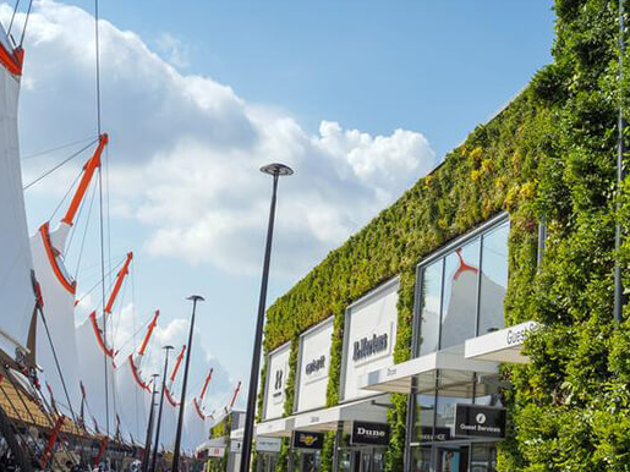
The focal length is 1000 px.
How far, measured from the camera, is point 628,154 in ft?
24.1

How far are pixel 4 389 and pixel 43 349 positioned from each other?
7.83ft

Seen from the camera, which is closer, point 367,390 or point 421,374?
point 421,374

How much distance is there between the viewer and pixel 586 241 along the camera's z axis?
7.61 meters

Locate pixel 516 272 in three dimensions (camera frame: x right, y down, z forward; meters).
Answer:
(3.56, 0.64, 17.43)

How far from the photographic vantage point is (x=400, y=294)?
2524 centimetres

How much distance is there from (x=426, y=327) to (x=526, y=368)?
15.3m

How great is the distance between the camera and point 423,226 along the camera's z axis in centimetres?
2416

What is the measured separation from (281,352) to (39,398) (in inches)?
695

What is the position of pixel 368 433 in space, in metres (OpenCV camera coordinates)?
(1.37, 4.81, 25.01)

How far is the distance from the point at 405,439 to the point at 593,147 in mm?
16935

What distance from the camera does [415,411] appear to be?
23.3m

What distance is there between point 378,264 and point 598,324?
20127mm

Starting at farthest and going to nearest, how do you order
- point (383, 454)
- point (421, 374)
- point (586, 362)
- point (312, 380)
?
point (312, 380) → point (383, 454) → point (421, 374) → point (586, 362)

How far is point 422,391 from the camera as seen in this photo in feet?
76.3

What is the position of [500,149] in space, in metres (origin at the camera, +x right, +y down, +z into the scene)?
(3.72, -1.72, 19.68)

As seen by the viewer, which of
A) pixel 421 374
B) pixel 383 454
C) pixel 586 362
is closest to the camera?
pixel 586 362

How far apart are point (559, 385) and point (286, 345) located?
3344 centimetres

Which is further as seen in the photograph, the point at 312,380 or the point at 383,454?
the point at 312,380

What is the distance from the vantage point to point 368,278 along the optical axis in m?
28.3

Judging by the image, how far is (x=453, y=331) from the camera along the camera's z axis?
21.7m

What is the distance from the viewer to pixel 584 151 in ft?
26.0

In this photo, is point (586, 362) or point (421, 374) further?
point (421, 374)
